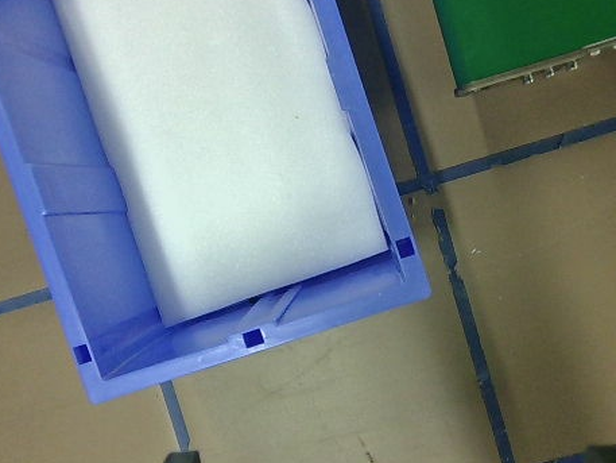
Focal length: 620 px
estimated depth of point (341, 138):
43 cm
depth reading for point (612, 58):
44 cm
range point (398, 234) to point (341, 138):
12 cm
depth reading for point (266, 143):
44 cm
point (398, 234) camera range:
33 cm
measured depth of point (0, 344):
51 cm
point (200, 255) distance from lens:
44 cm
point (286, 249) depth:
44 cm
